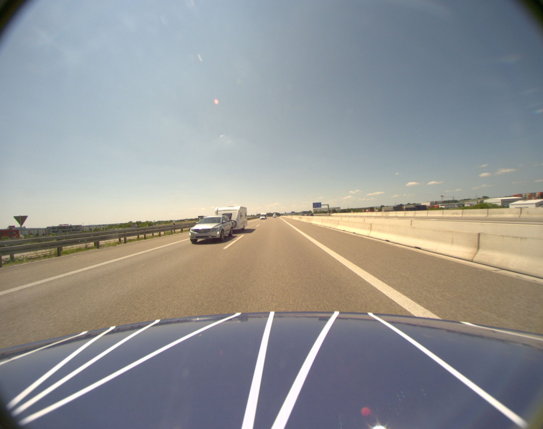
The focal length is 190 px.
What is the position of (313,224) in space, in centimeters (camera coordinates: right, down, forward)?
(551, 110, 2567)

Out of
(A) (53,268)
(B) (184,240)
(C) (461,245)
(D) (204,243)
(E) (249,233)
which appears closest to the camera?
(C) (461,245)

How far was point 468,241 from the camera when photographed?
5.49m

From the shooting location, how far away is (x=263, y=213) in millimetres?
76987

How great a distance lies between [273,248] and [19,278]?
8.56 m

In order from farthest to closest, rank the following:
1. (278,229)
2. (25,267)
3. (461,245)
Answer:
(278,229), (25,267), (461,245)

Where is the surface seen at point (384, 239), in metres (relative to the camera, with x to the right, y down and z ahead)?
(5.63, 1.14, 9.60)

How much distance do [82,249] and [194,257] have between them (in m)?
8.06

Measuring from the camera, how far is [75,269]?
22.4ft

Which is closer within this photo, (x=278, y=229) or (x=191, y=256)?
(x=191, y=256)

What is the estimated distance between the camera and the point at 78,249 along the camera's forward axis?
1080cm

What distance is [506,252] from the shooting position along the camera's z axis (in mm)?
4541

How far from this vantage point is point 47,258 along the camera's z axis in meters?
9.68

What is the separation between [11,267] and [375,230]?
16.5m

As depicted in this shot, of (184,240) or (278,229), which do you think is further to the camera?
(278,229)

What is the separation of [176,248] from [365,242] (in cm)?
1042

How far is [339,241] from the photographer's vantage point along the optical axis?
35.3 feet

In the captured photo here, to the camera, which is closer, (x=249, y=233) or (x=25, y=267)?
(x=25, y=267)

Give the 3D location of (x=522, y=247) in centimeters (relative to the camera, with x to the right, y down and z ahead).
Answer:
(563, 70, 430)

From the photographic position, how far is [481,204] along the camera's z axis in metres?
69.9

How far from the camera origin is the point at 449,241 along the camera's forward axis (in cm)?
608

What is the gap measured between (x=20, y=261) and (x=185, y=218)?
6480 cm

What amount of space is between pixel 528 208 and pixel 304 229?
84.7 feet
